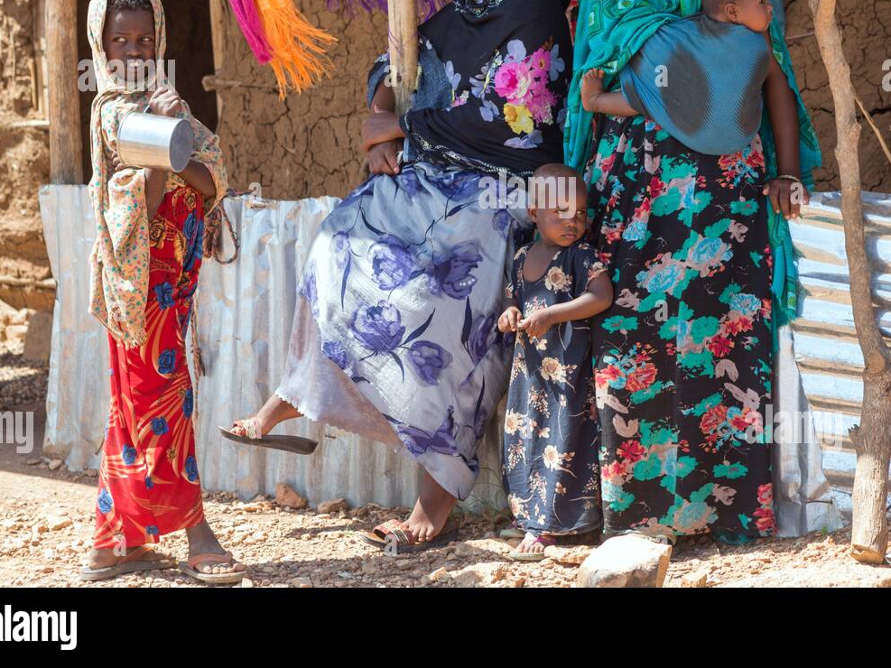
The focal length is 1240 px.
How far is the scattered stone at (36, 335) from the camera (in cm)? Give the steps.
Edges: (39, 311), (36, 364)
True size ≈ 28.5 cm
Size in the image = √((39 − 36)² + (364 − 311)²) = 53 px
Distance from the camera = focal length × true size / size in the image = 1240 × 28.5 / 53 = 666.8 cm
